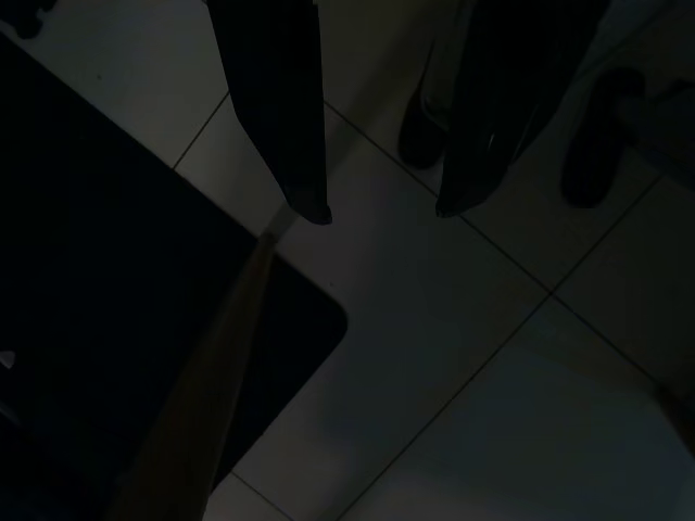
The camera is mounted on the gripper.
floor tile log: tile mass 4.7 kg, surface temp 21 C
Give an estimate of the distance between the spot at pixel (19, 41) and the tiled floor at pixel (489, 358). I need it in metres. About 0.891 m.
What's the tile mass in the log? 4.7 kg
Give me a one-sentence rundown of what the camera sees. A dim view past two dark gripper fingers down to a pale tiled floor, with a large dark flat-looking surface on the left, a long brownish tapered object over it, and dark shoes near the top right.
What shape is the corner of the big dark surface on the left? The corner is rounded.
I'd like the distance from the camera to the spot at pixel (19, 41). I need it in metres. About 0.670 m.
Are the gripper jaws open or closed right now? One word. Open
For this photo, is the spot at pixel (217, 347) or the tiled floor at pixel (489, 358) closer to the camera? The spot at pixel (217, 347).
